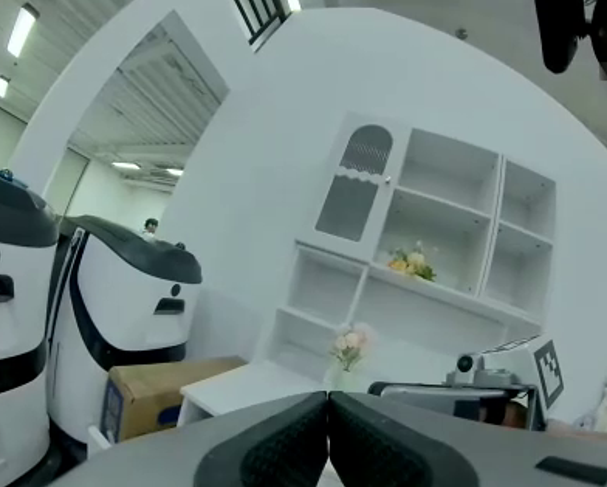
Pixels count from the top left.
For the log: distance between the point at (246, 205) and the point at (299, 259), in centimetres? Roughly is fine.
59 centimetres.

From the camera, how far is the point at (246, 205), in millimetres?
1368 millimetres.

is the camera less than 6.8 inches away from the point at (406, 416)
Yes.

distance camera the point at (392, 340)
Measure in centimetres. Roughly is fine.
94 centimetres.

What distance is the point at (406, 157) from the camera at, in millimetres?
1132 millimetres.

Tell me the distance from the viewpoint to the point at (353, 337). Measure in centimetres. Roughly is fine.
68 centimetres.

